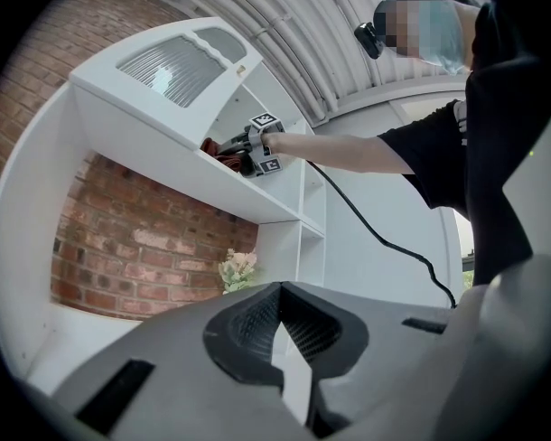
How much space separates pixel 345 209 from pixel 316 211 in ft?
1.39

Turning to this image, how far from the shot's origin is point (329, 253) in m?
1.03

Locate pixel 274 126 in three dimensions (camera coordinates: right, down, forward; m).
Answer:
(-0.004, -0.243, 0.307)

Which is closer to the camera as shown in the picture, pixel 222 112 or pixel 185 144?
pixel 185 144

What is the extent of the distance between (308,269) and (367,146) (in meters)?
0.64

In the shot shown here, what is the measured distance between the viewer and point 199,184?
34.9 centimetres

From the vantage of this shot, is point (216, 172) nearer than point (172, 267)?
Yes

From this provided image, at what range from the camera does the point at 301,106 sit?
1.12 meters

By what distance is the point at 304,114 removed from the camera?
1.21m

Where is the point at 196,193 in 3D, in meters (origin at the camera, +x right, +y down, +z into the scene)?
(-0.265, -0.088, 0.415)

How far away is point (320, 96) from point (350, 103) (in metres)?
0.40

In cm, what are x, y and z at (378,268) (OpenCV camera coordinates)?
(70.6, 33.8, 77.7)

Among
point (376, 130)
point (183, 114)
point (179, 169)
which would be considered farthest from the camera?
point (376, 130)

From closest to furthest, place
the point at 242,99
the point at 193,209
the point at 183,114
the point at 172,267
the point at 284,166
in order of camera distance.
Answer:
the point at 183,114 < the point at 242,99 < the point at 172,267 < the point at 193,209 < the point at 284,166

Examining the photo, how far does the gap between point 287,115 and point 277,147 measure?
23.27 inches

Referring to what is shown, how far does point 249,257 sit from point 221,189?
0.776 feet

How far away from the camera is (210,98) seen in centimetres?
22.2

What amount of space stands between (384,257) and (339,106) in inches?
64.64

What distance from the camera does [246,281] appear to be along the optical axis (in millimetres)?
444

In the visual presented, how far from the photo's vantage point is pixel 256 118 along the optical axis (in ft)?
1.01

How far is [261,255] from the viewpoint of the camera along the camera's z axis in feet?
1.95

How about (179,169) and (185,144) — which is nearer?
(185,144)

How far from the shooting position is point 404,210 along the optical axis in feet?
2.49
